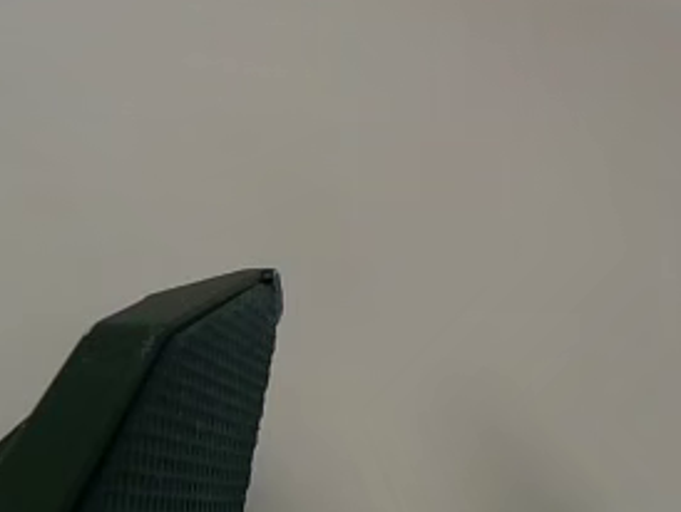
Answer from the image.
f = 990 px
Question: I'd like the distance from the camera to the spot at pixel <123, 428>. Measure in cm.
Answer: 7.0 cm

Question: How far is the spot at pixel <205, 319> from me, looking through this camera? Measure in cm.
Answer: 8.6 cm

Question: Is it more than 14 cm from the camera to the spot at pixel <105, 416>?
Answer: No

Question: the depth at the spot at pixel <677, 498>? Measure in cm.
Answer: 20.9 cm

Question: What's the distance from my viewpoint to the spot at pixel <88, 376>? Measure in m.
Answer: 0.075 m

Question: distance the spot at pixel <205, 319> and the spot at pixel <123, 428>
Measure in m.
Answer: 0.018 m

